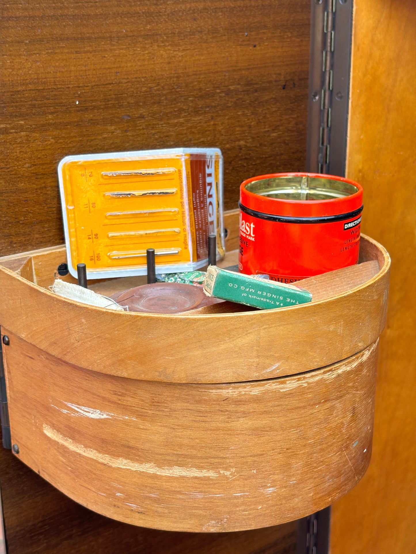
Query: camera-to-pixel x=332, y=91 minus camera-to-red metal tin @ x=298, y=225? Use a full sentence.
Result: Along the optical axis, pixel x=332, y=91 lies beyond the red metal tin @ x=298, y=225 by 108 millimeters.
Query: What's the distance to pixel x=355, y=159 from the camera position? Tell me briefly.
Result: Pixel x=355, y=159 is at a depth of 553 millimeters.
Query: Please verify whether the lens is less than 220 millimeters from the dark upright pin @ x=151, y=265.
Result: no
